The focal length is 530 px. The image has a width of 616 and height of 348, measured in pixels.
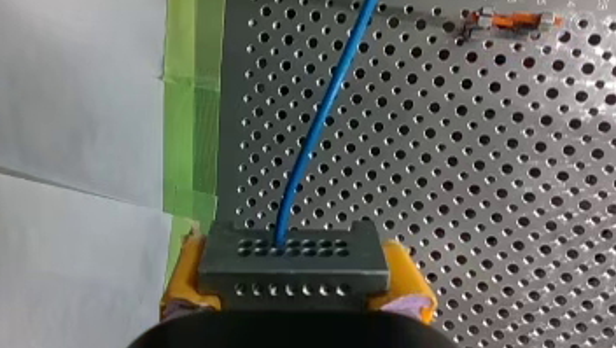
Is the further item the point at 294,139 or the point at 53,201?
the point at 53,201

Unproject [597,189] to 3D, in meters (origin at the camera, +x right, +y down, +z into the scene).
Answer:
(0.216, 0.012, 0.406)

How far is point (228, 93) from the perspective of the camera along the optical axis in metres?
0.44

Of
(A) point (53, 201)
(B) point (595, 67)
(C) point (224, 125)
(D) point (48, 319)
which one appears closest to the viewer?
(B) point (595, 67)

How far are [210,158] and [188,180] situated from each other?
3.1 cm

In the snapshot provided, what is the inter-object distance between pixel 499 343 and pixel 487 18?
26.3cm

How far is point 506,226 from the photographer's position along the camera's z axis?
0.42 m

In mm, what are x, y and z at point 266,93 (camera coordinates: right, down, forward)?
(-34, -67, 434)

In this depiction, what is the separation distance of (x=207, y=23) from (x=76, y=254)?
0.27 meters

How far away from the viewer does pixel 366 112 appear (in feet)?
1.40

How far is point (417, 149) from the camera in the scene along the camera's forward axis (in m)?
0.42

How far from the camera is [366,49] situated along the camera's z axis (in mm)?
417

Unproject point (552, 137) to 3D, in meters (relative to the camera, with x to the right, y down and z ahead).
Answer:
(0.182, -0.027, 0.403)

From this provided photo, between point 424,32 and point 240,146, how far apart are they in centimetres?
17.3

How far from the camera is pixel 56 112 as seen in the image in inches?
18.84

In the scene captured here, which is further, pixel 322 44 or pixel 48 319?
pixel 48 319

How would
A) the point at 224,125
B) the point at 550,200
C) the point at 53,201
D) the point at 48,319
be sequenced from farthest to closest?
the point at 48,319, the point at 53,201, the point at 224,125, the point at 550,200

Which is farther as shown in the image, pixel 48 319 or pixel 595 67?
pixel 48 319

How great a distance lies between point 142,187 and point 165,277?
0.293ft

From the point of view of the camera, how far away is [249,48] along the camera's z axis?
430mm

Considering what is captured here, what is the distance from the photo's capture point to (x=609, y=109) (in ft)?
1.28

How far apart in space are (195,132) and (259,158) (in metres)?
0.06

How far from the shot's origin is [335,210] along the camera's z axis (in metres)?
0.45
